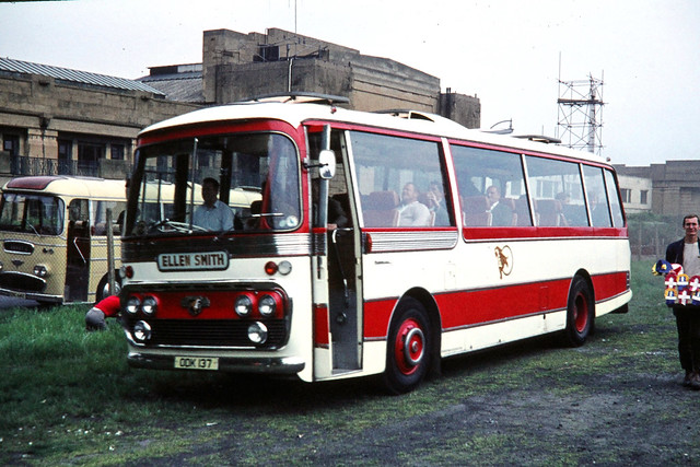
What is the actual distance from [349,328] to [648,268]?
25724 millimetres

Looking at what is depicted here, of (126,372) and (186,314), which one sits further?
(126,372)

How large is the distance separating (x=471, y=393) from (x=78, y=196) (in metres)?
11.1

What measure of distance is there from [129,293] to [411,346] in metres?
2.88

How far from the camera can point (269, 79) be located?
5769 centimetres

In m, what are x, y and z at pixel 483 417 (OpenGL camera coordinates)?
(1.17, -1.61, -8.23)

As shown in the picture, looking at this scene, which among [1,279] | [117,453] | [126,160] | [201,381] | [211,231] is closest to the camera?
[117,453]

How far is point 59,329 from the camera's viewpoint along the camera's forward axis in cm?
1362

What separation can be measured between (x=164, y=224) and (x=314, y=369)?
1.97 m

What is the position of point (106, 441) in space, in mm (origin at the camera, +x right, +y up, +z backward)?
(-1925, -1644, -7441)

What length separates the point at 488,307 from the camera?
1123cm

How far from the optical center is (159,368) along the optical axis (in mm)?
8758

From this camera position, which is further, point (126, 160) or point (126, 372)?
point (126, 160)

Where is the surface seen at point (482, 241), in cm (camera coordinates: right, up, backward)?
(158, -9, -1117)

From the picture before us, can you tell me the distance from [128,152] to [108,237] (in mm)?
29631

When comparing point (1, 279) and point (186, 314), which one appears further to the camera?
point (1, 279)

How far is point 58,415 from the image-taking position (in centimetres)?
836

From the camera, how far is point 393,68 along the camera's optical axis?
220 ft

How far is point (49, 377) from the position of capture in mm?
9883

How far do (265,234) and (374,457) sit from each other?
7.84ft

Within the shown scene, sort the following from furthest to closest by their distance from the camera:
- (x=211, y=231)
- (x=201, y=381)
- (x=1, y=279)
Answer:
(x=1, y=279), (x=201, y=381), (x=211, y=231)

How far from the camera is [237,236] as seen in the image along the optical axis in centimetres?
838

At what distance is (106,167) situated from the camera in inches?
1602
